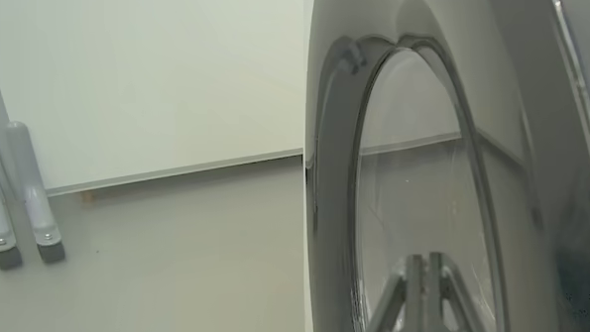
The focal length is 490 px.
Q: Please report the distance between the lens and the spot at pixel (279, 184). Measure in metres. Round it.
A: 1.5 m
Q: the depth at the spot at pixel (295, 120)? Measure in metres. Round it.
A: 1.5 m
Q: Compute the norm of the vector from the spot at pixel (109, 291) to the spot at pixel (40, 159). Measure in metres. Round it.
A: 0.4 m
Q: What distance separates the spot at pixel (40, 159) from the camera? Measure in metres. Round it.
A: 1.3 m
